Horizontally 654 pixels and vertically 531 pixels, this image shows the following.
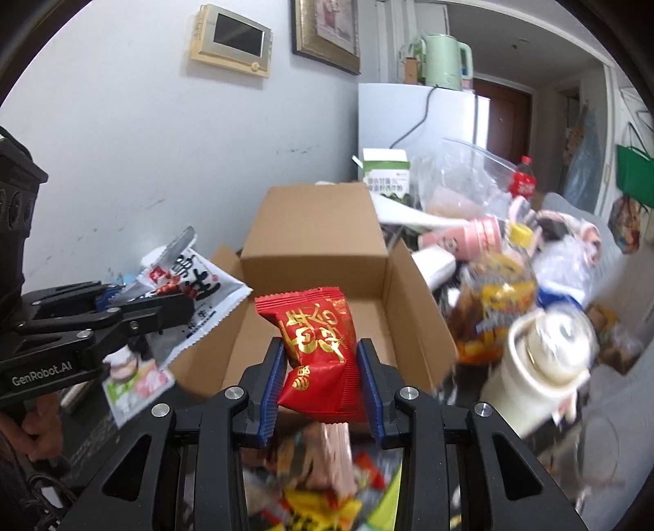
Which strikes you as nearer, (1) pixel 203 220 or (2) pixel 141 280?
(2) pixel 141 280

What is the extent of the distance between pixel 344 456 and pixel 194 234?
7.28 inches

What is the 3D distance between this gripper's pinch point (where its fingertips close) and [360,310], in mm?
278

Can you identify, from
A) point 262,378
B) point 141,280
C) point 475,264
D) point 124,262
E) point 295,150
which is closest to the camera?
point 262,378

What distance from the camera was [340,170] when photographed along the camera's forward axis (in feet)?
3.26

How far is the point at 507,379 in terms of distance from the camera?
183 millimetres

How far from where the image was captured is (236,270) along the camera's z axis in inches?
14.49

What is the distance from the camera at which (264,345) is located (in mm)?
346

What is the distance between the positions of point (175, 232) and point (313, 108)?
2.009ft

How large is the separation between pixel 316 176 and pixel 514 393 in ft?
2.80

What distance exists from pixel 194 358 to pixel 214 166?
41.2 centimetres

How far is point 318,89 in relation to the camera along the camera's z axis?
689 mm

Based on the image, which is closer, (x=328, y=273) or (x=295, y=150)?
(x=328, y=273)

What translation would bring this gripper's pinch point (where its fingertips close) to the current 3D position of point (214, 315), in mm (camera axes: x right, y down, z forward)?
(-65, -15, 11)

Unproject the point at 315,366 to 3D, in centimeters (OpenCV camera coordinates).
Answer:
(-0.2, 3.6, 10.0)

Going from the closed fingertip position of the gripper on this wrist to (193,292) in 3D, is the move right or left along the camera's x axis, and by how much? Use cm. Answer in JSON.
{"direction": "left", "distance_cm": 7.5}

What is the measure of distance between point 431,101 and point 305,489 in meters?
1.05

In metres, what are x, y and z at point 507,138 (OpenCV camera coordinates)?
(2.556, -1.936, 2.349)

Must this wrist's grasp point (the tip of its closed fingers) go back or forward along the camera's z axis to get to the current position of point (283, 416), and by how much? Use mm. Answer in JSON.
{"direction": "forward", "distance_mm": 68}

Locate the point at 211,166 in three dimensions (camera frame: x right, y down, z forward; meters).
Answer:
(-0.234, -0.239, 0.459)

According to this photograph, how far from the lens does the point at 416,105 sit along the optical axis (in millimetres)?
714

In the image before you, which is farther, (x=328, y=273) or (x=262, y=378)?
(x=328, y=273)

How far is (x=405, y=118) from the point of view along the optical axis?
0.76m

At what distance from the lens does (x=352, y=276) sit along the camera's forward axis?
15.73 inches

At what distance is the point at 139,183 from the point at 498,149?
3.89 meters

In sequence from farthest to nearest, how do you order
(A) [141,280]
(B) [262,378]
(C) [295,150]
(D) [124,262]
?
(C) [295,150] → (D) [124,262] → (A) [141,280] → (B) [262,378]

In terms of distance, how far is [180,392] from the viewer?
0.28 meters
